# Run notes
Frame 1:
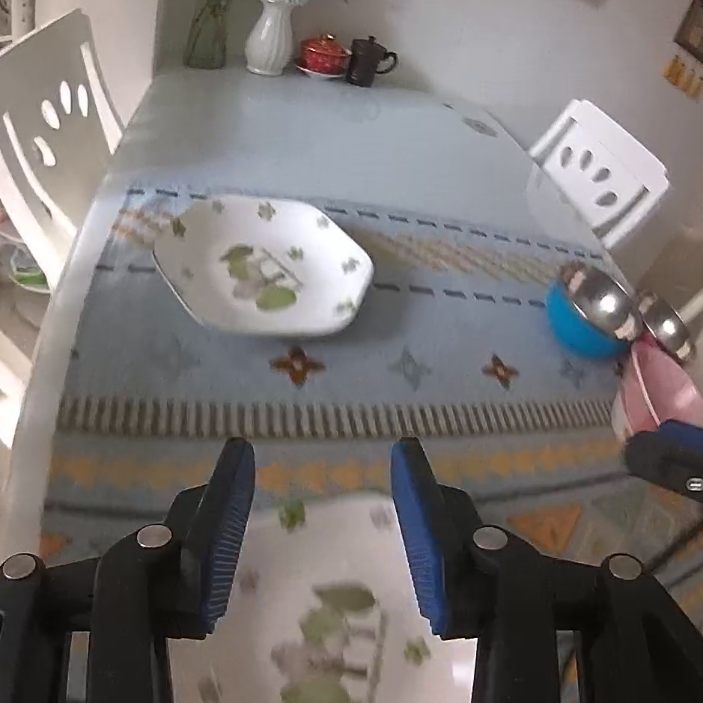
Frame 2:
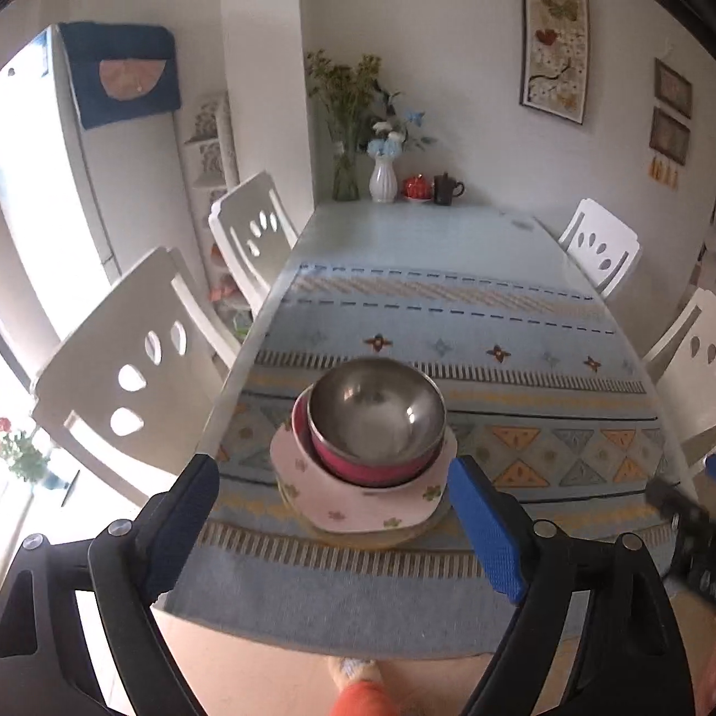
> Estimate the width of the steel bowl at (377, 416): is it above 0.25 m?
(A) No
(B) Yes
A
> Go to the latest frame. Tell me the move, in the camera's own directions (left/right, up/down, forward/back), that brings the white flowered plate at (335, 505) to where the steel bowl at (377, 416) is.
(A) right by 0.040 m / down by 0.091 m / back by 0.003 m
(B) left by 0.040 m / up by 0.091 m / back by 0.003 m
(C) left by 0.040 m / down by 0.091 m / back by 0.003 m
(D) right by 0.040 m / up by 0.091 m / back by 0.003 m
D
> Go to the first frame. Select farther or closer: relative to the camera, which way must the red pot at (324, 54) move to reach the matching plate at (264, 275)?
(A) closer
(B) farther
A
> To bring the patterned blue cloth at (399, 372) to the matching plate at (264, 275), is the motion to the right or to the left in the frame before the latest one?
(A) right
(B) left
B
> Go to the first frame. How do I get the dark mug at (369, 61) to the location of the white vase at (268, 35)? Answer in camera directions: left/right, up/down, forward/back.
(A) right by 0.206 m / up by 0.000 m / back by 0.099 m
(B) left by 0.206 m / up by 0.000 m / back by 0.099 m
B
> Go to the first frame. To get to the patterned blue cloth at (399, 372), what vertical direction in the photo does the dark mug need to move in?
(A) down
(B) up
A
